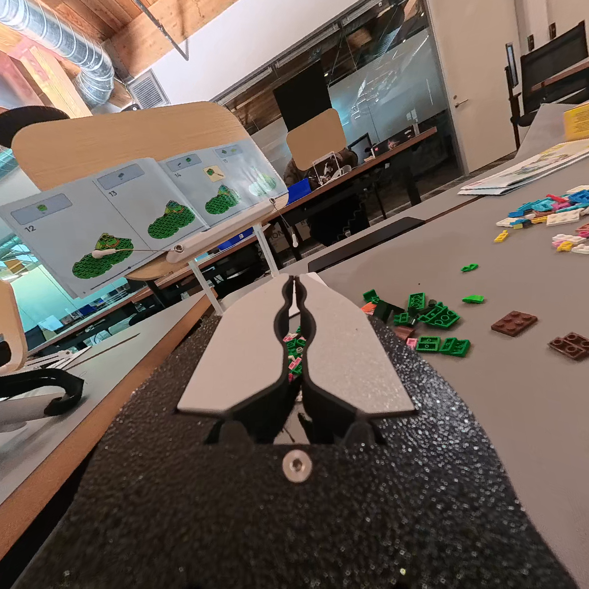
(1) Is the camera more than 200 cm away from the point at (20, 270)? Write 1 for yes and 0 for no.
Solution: 1
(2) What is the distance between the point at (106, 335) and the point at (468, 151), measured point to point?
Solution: Around 520 cm.
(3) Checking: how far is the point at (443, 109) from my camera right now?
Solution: 334 cm from the camera.
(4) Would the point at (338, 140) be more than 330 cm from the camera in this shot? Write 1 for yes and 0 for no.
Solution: 0
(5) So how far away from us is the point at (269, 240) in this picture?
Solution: I'd estimate 206 cm.
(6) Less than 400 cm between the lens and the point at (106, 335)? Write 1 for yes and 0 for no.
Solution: 1
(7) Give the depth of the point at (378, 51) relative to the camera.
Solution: The point at (378, 51) sits about 315 cm away.
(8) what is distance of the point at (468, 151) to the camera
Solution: About 347 cm.
